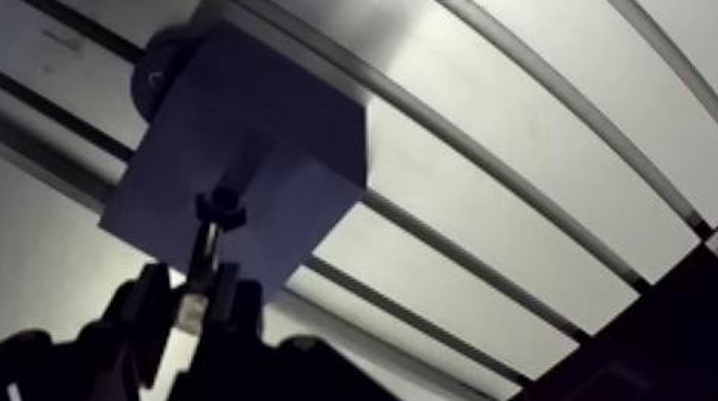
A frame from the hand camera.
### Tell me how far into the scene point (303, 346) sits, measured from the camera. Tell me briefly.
0.13 meters, roughly.

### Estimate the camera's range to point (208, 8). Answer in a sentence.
Its depth is about 0.24 meters.

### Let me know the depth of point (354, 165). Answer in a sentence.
The camera is 0.21 meters from point (354, 165).

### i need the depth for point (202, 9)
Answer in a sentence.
It's about 0.24 meters away.

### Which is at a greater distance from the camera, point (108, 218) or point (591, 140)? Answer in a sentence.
I'd go with point (591, 140).

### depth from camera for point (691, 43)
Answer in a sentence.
That's 0.24 meters.

